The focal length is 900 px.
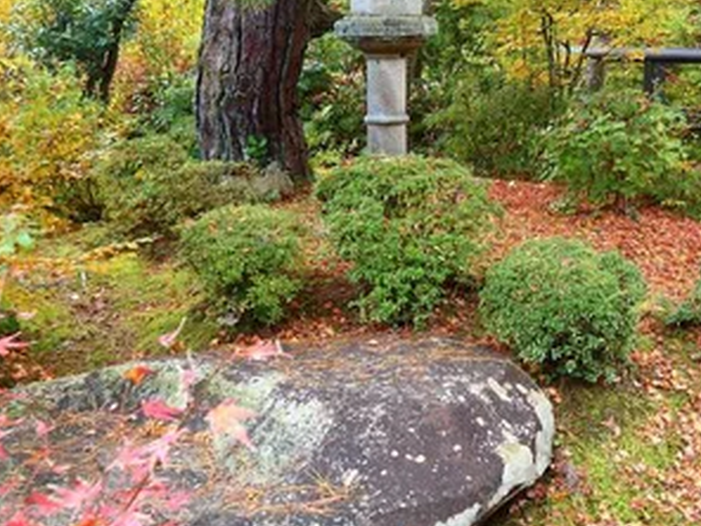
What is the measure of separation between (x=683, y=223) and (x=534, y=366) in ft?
8.61

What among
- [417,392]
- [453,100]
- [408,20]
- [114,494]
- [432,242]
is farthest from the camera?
[453,100]

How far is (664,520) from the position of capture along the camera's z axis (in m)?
3.09

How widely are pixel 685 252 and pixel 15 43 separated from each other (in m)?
6.18

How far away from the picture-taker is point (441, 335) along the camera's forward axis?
368 cm

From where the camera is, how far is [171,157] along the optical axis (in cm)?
530

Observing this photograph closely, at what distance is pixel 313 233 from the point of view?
14.5ft

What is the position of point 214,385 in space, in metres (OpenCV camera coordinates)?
(-0.47, 0.42, 3.14)

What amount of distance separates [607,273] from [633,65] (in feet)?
14.4

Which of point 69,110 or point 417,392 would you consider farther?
point 69,110

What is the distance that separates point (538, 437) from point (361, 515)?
75cm

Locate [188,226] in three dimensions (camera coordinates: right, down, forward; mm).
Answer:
(-709, -163, 3953)

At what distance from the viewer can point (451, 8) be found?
8051 millimetres

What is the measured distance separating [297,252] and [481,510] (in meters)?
1.47

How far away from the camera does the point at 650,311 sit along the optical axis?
4.19 meters

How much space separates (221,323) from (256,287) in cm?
26

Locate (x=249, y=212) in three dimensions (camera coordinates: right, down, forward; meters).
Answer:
(-0.43, -0.22, 3.89)

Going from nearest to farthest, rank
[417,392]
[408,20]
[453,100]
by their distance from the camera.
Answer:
[417,392], [408,20], [453,100]

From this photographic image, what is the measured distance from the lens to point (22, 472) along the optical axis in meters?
2.77

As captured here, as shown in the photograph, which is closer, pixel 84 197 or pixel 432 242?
pixel 432 242

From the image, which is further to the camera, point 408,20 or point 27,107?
point 408,20

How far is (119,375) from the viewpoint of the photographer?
3.24 m

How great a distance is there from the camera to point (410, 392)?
304 centimetres
